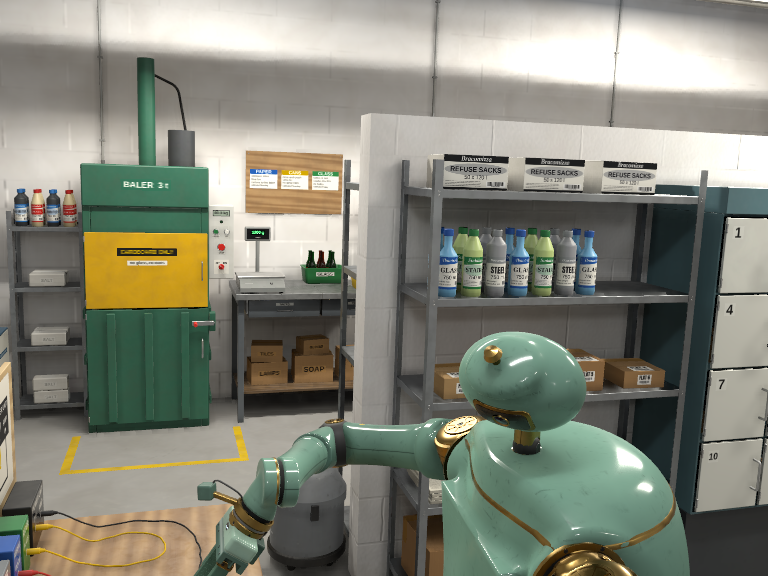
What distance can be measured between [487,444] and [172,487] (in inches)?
130.60

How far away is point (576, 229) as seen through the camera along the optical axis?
2.808 metres

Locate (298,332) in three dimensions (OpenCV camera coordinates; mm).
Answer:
(-658, 342, 5599)

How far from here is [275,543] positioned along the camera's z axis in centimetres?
316.9

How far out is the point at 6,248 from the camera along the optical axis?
4938 mm

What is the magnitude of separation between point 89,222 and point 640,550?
14.020 feet

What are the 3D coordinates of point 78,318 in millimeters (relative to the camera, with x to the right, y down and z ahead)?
(-2158, 215, 5139)

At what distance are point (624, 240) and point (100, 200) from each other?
3096mm

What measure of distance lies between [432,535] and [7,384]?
1.738 metres

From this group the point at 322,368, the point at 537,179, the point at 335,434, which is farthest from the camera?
the point at 322,368

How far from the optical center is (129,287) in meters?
4.601

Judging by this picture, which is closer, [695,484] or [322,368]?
[695,484]

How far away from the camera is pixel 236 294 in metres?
4.798

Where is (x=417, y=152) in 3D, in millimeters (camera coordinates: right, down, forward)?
(130, -527, 2831)

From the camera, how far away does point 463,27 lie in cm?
557.1

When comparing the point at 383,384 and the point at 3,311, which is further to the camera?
the point at 3,311

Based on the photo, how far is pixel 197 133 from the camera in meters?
5.160

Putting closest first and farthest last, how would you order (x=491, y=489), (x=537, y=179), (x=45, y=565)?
(x=491, y=489) → (x=45, y=565) → (x=537, y=179)

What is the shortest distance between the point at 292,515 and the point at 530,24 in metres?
4.299

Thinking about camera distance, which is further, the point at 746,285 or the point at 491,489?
the point at 746,285

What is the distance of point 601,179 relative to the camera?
267.1 centimetres

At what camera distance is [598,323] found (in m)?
3.183

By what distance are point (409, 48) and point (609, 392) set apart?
138.94 inches
